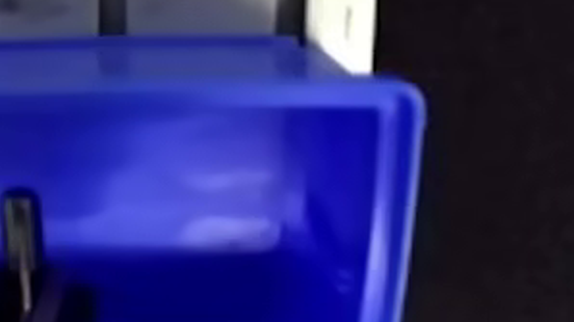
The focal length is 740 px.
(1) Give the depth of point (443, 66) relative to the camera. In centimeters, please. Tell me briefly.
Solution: Looks like 118.2 cm.
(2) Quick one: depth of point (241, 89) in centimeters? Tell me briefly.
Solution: Approximately 13.7 cm.
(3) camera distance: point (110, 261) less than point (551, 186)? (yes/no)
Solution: yes
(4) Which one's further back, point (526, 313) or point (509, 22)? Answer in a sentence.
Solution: That's point (526, 313).
